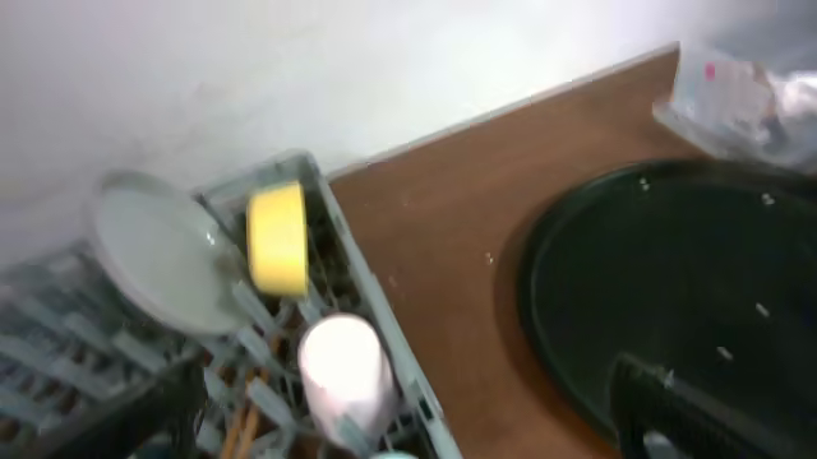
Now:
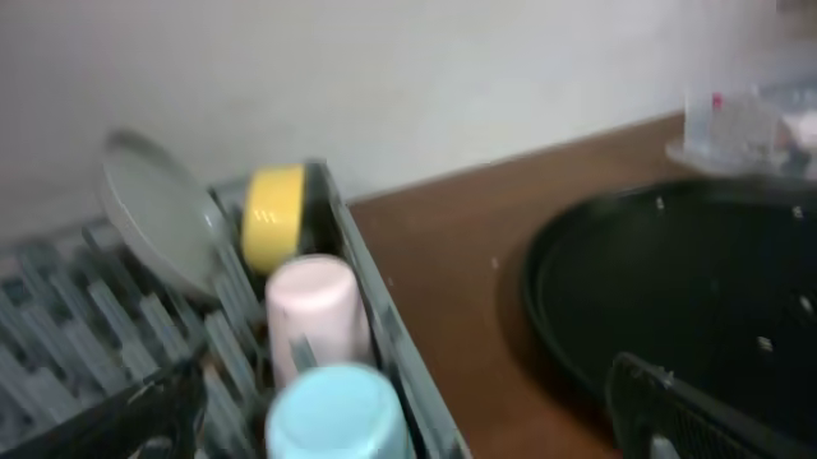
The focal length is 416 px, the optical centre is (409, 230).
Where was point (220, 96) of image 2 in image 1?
[186, 84]
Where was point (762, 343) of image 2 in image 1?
[723, 353]
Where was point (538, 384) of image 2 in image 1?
[536, 395]
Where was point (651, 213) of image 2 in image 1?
[636, 195]
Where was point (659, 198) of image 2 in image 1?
[643, 177]
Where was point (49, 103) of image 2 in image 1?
out of view
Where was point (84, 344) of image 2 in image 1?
hidden
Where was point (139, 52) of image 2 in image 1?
[83, 45]
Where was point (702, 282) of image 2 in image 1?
[678, 283]
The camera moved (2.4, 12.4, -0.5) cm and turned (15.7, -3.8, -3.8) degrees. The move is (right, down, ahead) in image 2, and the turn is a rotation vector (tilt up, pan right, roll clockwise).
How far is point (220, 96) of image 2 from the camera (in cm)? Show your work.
In image 1: (186, 84)
Lens distortion: small
With the camera's turn undone = (186, 84) rotated by (-15.7, 3.8, 3.8) degrees = (237, 194)
Parallax in y = 194 − 96 = 98 px
Pixels from centre = 194 − 230 = -36 px
Depth = (focal length × move down − pixels from centre × move ahead) / parallax = (416 × 12.4 − (-36) × (-0.5)) / 98 = (5158.4 − 18) / 98 = 5140.4 / 98 = 52.5 cm
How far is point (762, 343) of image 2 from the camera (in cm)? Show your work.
In image 1: (723, 353)
Lens distortion: small
With the camera's turn undone = (723, 353) rotated by (-15.7, 3.8, 3.8) degrees = (805, 532)
Parallax in y = 532 − 343 = 189 px
Pixels from centre = 532 − 230 = 302 px
Depth = (focal length × move down − pixels from centre × move ahead) / parallax = (416 × 12.4 − 302 × (-0.5)) / 189 = (5158.4 − (-151)) / 189 = 5309.4 / 189 = 28.1 cm
